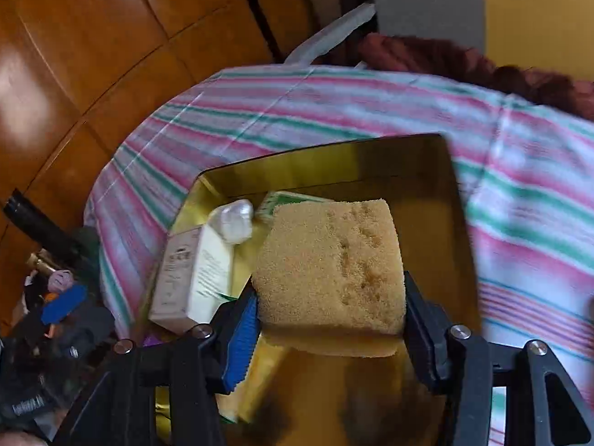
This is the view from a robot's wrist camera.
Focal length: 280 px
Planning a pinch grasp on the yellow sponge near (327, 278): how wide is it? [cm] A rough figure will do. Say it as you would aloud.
Six centimetres.
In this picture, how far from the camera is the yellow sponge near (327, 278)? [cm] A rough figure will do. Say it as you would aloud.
Ten centimetres.
